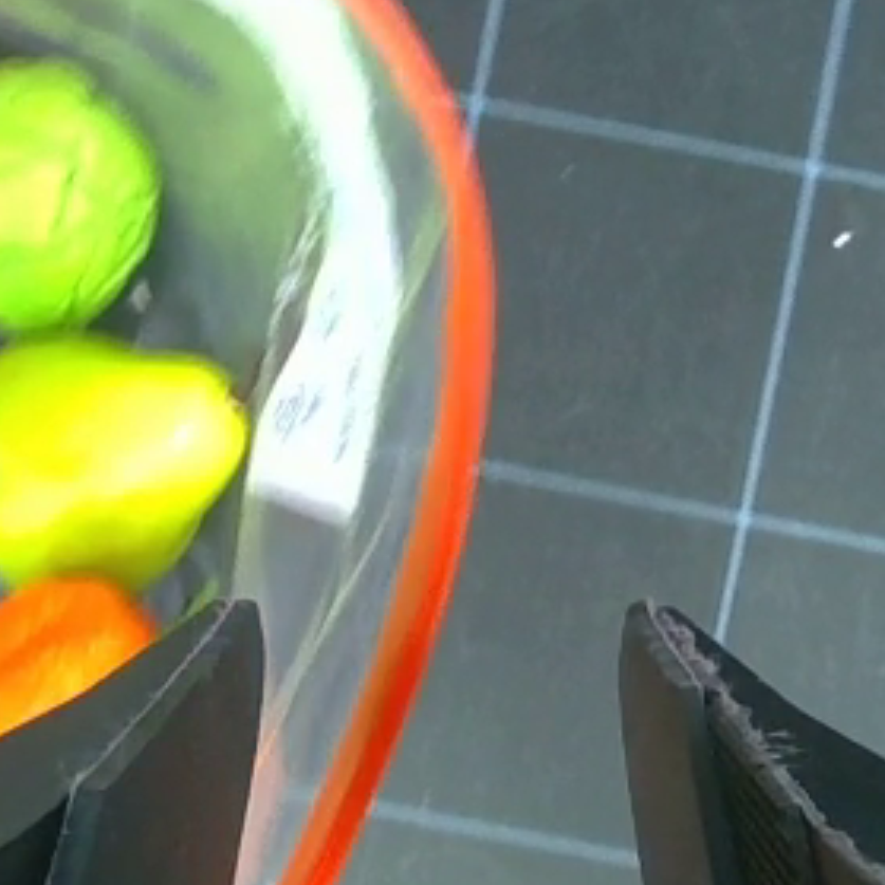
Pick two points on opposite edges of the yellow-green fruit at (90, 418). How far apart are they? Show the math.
True size: about 6.0 cm
Endpoints: (86, 571), (93, 336)
Apparent size = sqrt((93 - 86)^2 + (571 - 336)^2) = 235 px
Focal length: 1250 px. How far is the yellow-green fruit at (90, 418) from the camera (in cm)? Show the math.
Distance = focal length * true size / apparent size = 1250 * 6.0 / 235 = 31.9 cm
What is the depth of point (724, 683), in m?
0.12
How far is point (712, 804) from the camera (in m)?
0.10
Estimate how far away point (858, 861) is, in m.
0.07
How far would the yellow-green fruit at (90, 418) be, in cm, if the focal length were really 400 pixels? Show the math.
Distance = focal length * true size / apparent size = 400 * 6.0 / 235 = 10.2 cm
